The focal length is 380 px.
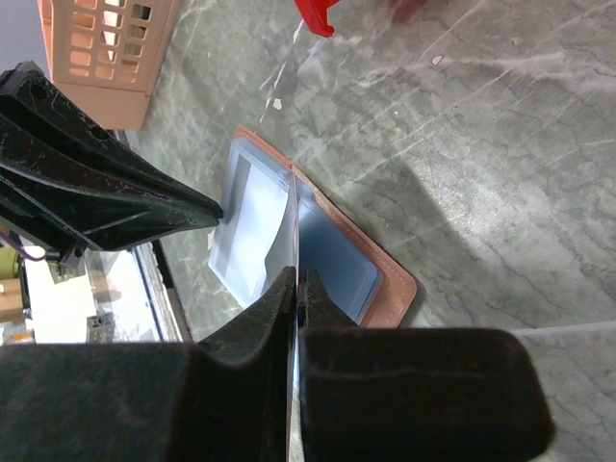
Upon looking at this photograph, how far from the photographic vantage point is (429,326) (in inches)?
5.88

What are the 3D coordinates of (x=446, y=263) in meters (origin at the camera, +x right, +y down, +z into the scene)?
(0.049, 0.013, 0.141)

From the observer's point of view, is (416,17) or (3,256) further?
(3,256)

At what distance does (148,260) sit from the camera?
47.8 cm

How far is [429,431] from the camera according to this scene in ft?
0.096

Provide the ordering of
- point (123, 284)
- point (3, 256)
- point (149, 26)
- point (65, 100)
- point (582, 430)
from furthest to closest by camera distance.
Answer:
point (3, 256) → point (123, 284) → point (149, 26) → point (65, 100) → point (582, 430)

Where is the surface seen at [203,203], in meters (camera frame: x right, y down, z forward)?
(-0.068, -0.015, 0.231)

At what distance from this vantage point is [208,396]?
0.036m

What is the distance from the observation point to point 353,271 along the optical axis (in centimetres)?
16.1

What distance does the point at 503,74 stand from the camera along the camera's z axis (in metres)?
0.118

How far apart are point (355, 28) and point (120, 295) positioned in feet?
2.090

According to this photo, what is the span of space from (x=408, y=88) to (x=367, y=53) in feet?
0.095

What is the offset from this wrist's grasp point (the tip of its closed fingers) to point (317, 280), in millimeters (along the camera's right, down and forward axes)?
(4, 1, -23)

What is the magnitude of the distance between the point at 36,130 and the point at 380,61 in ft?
0.579

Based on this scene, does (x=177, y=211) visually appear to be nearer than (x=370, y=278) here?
No

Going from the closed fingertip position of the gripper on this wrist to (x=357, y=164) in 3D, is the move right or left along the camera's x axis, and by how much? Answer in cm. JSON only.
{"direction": "right", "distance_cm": 2.2}

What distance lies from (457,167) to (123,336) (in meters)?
0.690

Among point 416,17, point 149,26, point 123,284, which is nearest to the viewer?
point 416,17

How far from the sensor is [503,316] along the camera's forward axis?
0.412 ft

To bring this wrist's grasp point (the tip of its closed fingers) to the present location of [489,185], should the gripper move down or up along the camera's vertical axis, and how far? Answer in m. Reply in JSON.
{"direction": "up", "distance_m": 0.031}

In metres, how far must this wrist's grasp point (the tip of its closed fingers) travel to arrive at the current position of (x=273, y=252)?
0.060

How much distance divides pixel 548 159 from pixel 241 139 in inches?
6.67

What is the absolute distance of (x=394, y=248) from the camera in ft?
0.525

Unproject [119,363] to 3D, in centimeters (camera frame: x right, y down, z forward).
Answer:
(-1.7, 1.2, 3.3)

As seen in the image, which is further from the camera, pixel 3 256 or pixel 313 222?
pixel 3 256

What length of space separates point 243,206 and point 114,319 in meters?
0.645

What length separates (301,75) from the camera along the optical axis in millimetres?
198
